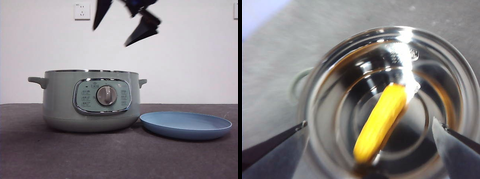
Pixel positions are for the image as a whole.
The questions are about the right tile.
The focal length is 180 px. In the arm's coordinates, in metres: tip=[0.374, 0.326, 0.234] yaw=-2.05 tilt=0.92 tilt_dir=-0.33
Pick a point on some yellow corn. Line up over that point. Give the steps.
Yellow corn: at (381, 120)
Where the gripper would land: (392, 164)
Offset right in the picture ≈ -0.008 m
Offset up in the picture ≈ 0.051 m
Picture right, in the arm's axes = (cos(yaw), sin(yaw)) = (cos(-2.05), sin(-2.05)) = (-0.461, -0.887)
Picture up, in the arm's axes = (-sin(yaw), cos(yaw)) = (0.887, -0.461)
Move = offset right * picture right + offset up * picture up = -0.008 * (-0.461, -0.887) + 0.051 * (0.887, -0.461) = (0.049, -0.016) m
New position = tip + move = (0.374, 0.326) + (0.049, -0.016) = (0.423, 0.310) m
Length of the move = sqrt(0.049^2 + (-0.016)^2) = 0.052 m
Lined up to begin with (within 0.02 m)? 0.052 >= 0.02, so no
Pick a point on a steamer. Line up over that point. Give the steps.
Steamer: at (322, 76)
Where the gripper would land: (392, 164)
Offset right in the picture ≈ -0.101 m
Offset up in the picture ≈ 0.123 m
Picture right, in the arm's axes = (cos(yaw), sin(yaw)) = (cos(-2.05), sin(-2.05)) = (-0.461, -0.887)
Picture up, in the arm's axes = (-sin(yaw), cos(yaw)) = (0.887, -0.461)
Move = offset right * picture right + offset up * picture up = -0.101 * (-0.461, -0.887) + 0.123 * (0.887, -0.461) = (0.156, 0.033) m
New position = tip + move = (0.374, 0.326) + (0.156, 0.033) = (0.530, 0.359) m
Length of the move = sqrt(0.156^2 + 0.033^2) = 0.159 m
Lined up to begin with (within 0.02 m)? 0.159 >= 0.02, so no
